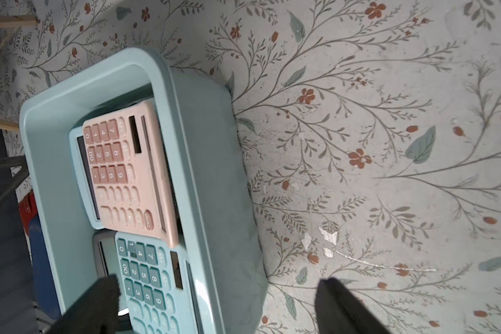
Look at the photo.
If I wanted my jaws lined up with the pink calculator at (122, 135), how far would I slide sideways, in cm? left by 9 cm
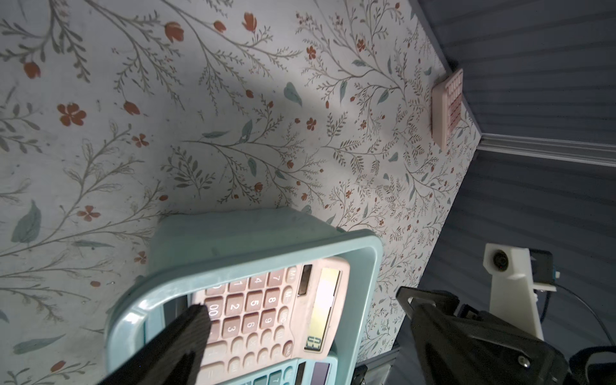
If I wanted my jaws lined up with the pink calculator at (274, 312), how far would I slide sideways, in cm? left by 3 cm
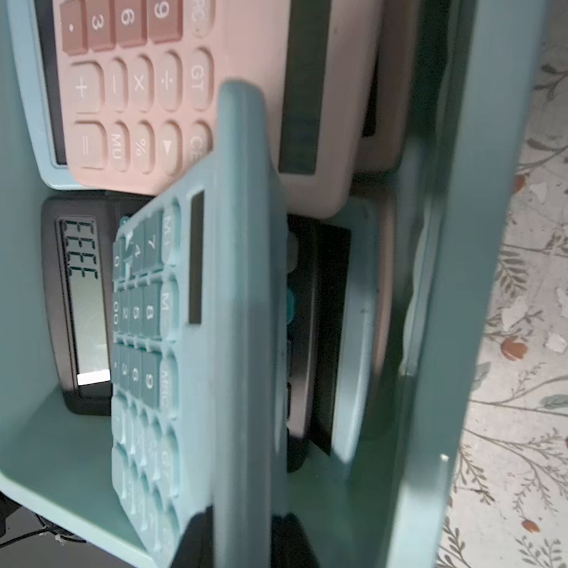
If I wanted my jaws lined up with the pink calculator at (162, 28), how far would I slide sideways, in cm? left by 3 cm
